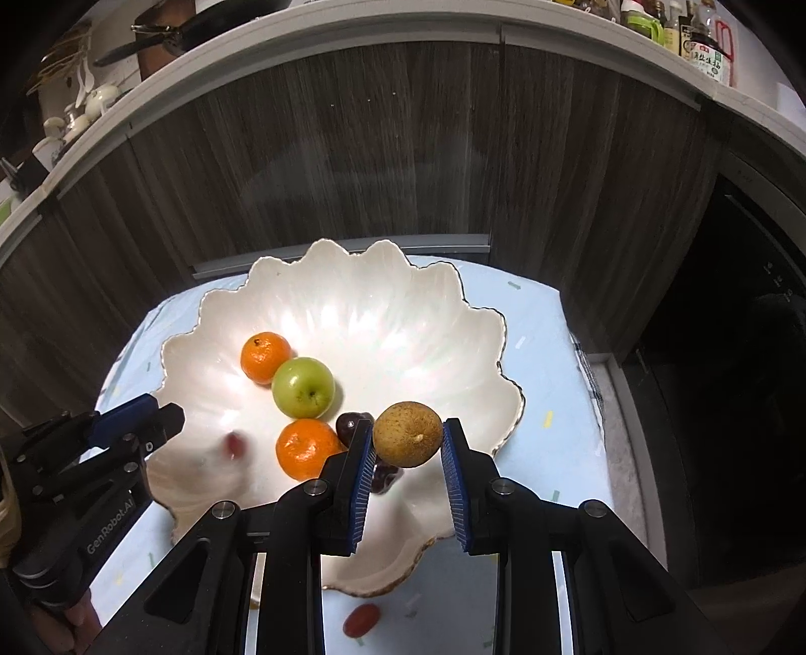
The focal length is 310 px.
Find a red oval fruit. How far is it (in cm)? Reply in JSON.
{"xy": [234, 445], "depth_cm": 22.6}
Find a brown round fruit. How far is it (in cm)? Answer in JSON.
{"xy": [407, 435], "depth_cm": 10.9}
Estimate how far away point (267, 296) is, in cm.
28.0
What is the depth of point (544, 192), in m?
0.405
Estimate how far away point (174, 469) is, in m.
0.173
